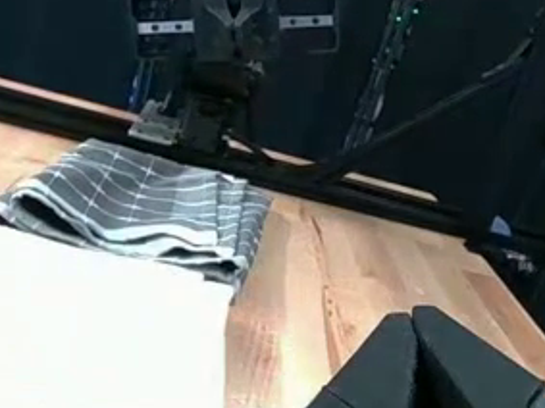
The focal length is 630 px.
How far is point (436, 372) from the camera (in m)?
0.083
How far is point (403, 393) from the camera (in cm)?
7.2
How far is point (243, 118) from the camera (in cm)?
75.6
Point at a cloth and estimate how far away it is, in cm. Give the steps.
Pixel: (116, 201)
Edges: (31, 179), (259, 237)
Apparent size = sqrt((259 - 31)^2 + (237 - 179)^2) = 235 px
Real size: about 18.6 cm
Distance = focal length * real size / apparent size = 630 * 18.6 / 235 = 49.9 cm
